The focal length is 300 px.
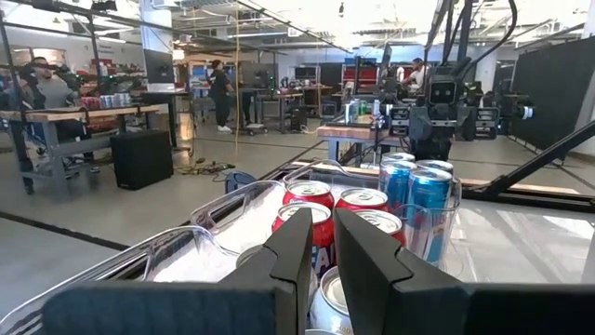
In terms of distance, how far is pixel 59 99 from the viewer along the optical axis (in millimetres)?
3122

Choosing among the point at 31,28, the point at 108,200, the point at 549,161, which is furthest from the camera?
the point at 31,28

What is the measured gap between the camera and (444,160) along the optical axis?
70.1cm

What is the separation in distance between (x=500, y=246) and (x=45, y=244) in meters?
2.894

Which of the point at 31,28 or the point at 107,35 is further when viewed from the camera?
the point at 107,35

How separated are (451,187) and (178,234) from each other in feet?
1.351

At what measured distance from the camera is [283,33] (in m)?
5.049

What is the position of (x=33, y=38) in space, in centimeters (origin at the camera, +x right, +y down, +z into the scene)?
(-308.4, -152.7, 346.2)

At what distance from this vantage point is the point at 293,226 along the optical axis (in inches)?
3.46

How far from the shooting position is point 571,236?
0.535 metres

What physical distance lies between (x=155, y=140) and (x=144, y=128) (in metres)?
0.764

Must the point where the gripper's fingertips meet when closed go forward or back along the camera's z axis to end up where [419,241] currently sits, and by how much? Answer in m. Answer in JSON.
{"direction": "forward", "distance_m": 0.292}

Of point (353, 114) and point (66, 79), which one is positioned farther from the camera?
point (66, 79)

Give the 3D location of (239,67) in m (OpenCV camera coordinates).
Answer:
(-1.042, -1.775, 5.193)

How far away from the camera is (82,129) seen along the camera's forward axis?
10.817ft

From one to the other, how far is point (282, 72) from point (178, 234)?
521.0cm

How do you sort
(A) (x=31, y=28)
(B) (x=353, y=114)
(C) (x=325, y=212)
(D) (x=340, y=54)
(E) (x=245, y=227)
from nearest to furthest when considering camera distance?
1. (C) (x=325, y=212)
2. (E) (x=245, y=227)
3. (B) (x=353, y=114)
4. (A) (x=31, y=28)
5. (D) (x=340, y=54)

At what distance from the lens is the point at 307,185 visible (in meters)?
0.394

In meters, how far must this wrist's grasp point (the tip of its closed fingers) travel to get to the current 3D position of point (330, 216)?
0.197

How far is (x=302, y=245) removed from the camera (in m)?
0.075

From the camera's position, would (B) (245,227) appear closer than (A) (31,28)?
Yes

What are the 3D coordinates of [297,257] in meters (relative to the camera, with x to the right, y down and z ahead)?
(0.000, 0.020, 0.069)

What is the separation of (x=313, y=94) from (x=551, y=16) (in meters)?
3.426

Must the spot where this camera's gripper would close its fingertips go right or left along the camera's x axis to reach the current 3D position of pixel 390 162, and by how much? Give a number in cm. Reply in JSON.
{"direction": "right", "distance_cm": 12.9}

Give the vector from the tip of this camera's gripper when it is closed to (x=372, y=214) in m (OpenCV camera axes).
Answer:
(0.064, 0.026, 0.196)

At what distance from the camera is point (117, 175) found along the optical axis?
347.8 cm

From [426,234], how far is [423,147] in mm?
342
